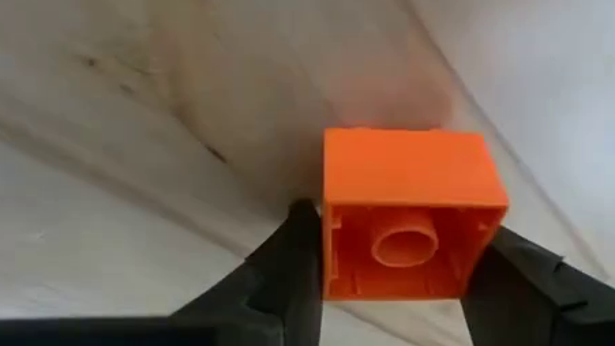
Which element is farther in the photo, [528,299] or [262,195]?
[262,195]

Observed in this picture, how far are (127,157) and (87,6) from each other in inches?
1.33

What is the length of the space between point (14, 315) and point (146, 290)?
0.04 meters

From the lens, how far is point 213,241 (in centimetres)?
12.1

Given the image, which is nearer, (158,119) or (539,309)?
(539,309)

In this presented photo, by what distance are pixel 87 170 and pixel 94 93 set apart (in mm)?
21

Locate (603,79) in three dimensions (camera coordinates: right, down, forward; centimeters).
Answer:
(6.6, -2.1, 9.1)

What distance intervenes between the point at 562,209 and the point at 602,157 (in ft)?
0.07

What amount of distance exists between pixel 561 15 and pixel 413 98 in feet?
0.11

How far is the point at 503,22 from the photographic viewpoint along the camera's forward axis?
81 mm

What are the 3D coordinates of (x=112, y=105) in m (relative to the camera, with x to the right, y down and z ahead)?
(-0.038, -0.013, 0.089)

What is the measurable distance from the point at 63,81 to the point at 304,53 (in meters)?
0.04

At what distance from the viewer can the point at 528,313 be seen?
66 millimetres

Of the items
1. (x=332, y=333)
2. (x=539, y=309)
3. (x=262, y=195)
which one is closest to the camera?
(x=539, y=309)

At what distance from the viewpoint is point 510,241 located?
83 mm

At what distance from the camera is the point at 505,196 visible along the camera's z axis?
0.08 m

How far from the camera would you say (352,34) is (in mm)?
81

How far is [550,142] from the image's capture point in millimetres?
104

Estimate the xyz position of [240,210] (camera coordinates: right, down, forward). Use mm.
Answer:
(-16, 9, 113)

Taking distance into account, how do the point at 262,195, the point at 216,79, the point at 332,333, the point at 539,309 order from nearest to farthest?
1. the point at 539,309
2. the point at 216,79
3. the point at 262,195
4. the point at 332,333

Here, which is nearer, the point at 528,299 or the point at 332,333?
the point at 528,299

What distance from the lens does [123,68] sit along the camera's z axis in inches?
3.29

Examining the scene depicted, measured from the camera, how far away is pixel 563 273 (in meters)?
0.07
